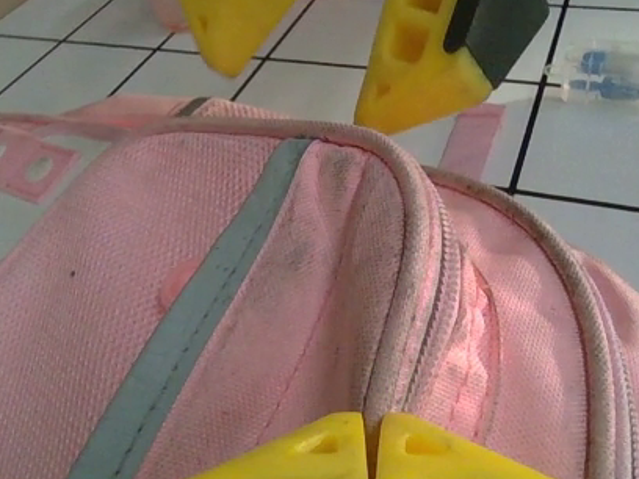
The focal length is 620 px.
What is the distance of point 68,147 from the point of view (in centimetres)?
25.1

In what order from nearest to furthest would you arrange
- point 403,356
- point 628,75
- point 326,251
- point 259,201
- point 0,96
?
point 403,356
point 326,251
point 259,201
point 628,75
point 0,96

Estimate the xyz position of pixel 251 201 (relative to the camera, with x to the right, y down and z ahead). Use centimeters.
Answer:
(-1.7, -1.0, 15.9)

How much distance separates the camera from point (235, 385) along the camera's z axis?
132mm

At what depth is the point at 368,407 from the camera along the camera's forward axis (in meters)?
0.101

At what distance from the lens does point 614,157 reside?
0.326 m

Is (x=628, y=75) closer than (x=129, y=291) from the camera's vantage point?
No

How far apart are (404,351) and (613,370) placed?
4.8 centimetres

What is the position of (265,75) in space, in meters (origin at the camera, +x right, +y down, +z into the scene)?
(-0.038, -0.117, 0.443)

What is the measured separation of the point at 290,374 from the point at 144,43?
449 millimetres

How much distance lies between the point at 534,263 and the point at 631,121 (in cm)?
24.7

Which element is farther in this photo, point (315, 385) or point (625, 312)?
point (625, 312)

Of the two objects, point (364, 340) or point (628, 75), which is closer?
point (364, 340)

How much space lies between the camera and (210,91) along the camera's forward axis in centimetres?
44.4

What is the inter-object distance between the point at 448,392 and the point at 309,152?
0.069 metres

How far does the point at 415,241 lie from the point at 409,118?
0.065 metres

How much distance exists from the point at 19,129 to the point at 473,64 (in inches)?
7.95

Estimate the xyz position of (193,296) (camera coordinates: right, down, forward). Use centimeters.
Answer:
(-3.0, 1.4, 15.1)

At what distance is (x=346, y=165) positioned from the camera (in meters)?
0.145

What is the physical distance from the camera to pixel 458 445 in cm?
8.0

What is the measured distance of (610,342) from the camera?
0.411 ft

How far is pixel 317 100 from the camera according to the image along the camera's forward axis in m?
0.411

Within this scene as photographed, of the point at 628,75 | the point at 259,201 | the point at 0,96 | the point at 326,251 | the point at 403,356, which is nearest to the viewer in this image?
the point at 403,356
